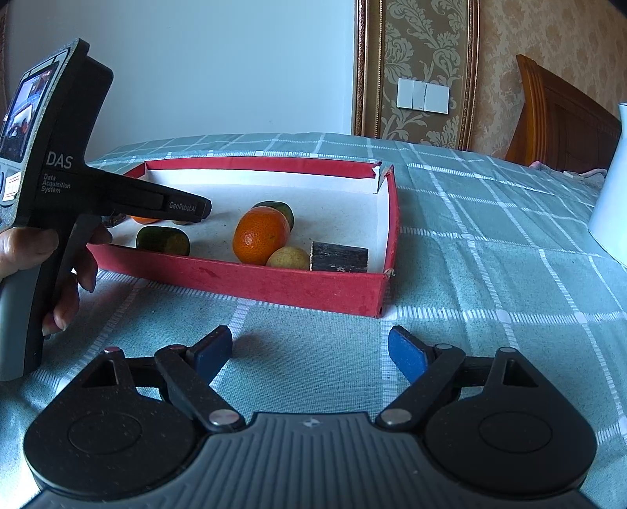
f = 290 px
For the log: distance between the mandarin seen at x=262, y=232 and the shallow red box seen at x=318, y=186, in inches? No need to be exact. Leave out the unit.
6

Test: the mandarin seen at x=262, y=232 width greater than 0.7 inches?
Yes

